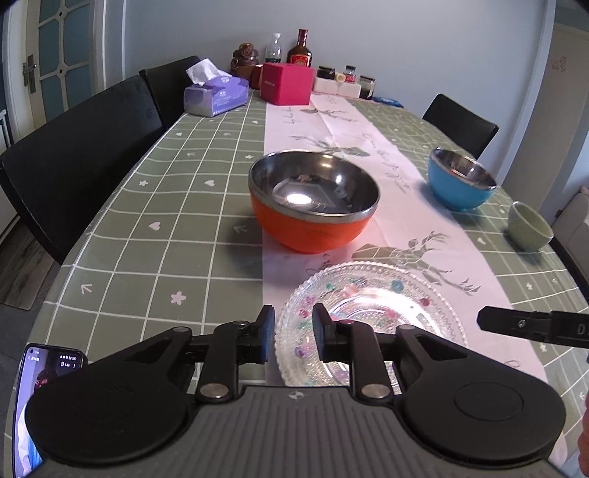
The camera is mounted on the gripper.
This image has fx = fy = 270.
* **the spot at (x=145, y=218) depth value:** 28.5 cm
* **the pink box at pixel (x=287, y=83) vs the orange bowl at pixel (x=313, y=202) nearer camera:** the orange bowl
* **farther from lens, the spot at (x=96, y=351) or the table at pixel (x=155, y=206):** the table at pixel (x=155, y=206)
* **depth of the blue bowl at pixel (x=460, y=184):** 34.8 cm
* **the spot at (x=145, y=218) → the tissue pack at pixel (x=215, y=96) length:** 41.1 cm
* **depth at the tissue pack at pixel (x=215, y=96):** 54.9 cm
